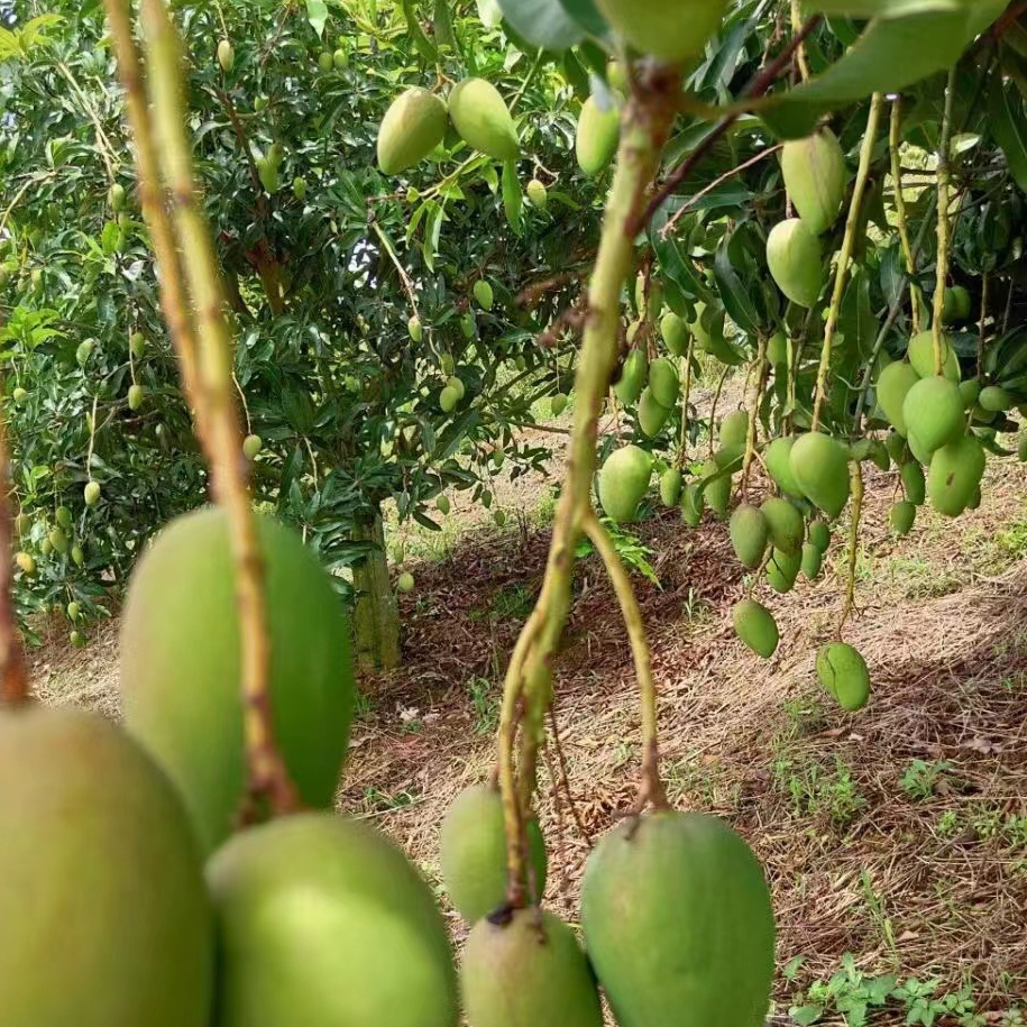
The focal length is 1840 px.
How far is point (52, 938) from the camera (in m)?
0.401
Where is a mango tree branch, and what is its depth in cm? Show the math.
Location: (583, 458)
Edge pixels: (512, 904), (654, 70)
Size in pixels = √((654 - 512)² + (904 - 70)²) = 846 px
True size ≈ 21.1 cm
Distance = focal length × true size / size in pixels = 1840 × 21.1 / 846 = 45.9 cm
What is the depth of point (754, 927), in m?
0.555
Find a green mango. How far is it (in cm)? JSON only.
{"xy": [54, 973], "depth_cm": 40.0}
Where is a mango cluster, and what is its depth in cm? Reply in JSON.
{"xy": [174, 935], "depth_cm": 40.5}
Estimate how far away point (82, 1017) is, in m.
0.401
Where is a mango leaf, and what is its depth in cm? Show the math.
Location: (877, 67)
Edge pixels: (764, 121), (997, 9)
Size in pixels = √((997 - 764)² + (121 - 9)²) = 259 px
True size ≈ 7.3 cm
Distance = focal length × true size / size in pixels = 1840 × 7.3 / 259 = 51.9 cm
